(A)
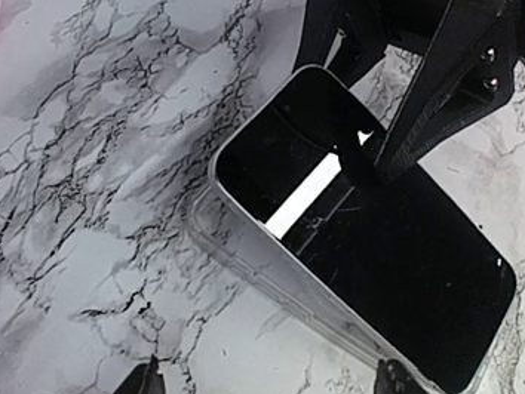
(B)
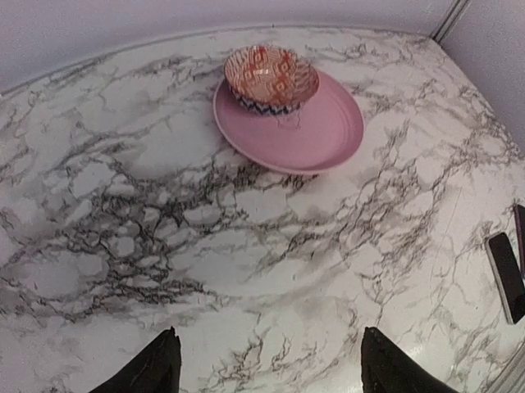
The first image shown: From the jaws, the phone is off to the right as seen in the photo.
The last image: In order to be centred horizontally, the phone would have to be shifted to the left.
